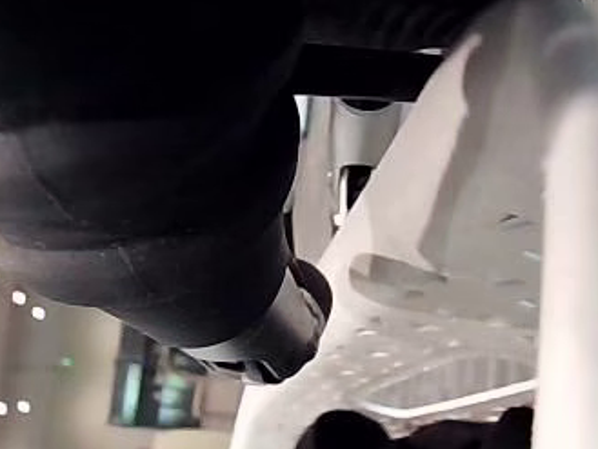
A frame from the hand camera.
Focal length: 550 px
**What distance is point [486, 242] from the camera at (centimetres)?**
around 9.9 centimetres

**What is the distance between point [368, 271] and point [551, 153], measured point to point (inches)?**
around 2.8 inches

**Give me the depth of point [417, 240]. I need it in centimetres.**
around 10.8 centimetres

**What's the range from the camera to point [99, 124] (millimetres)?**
around 51 millimetres

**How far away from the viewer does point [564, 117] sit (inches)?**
around 2.4 inches

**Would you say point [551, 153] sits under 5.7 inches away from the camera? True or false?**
true

